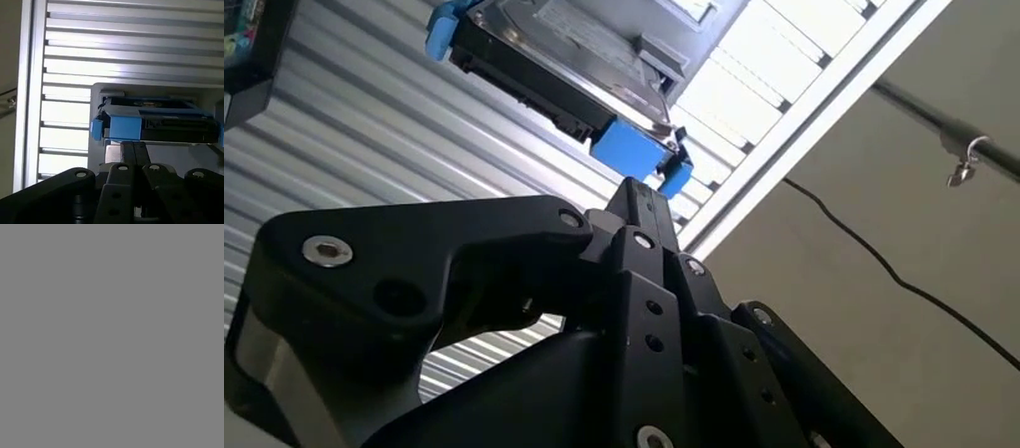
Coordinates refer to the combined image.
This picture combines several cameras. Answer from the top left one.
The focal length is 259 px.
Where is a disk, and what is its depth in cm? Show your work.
Position in the image: (167, 126)
Opposite edges: (94, 118), (216, 120)
Size in the image = sqrt((216 - 94)^2 + (120 - 118)^2) = 122 px
Real size ≈ 10.8 cm
Depth = focal length * real size / size in the image = 259 * 10.8 / 122 = 22.9 cm
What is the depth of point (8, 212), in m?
0.08
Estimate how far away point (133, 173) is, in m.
0.11
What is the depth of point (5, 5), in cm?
116.5
